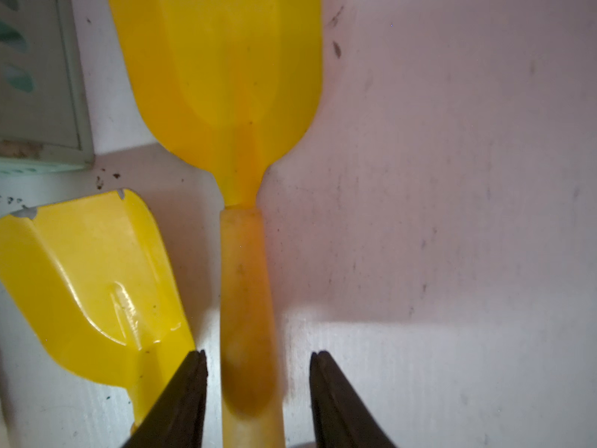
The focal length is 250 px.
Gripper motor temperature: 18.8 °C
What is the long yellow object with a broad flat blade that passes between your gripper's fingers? A toy shovel
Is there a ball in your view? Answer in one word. No
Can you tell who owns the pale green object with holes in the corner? No, I can't tell who owns it from the photo.
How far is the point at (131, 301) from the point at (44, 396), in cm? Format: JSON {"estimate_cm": 8}
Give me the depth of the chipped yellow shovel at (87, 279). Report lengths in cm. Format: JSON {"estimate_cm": 10}
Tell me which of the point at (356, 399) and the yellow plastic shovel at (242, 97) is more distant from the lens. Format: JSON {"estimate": "yellow plastic shovel at (242, 97)"}
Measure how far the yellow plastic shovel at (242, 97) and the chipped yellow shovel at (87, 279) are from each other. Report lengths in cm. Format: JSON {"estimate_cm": 10}
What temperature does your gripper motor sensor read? My gripper motor sensor reads 18.8 °C.
